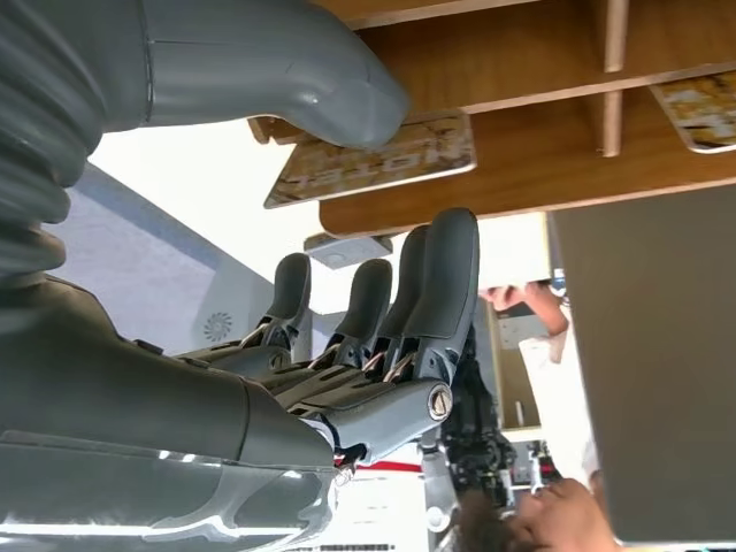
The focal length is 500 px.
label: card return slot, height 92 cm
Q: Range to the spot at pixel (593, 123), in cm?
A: 14.2 centimetres
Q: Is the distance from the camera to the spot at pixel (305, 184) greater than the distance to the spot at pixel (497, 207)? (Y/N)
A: N
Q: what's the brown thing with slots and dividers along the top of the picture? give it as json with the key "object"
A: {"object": "wooden rack"}
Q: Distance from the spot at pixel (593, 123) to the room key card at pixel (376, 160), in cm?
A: 7.0 centimetres
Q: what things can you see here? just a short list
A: robot hand, wooden rack, cards, people, ceiling
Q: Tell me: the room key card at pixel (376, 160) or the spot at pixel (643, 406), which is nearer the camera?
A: the room key card at pixel (376, 160)
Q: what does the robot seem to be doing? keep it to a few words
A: handling a card at a wooden rack
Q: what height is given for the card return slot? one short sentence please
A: the card return slot is listed at 92 cm.
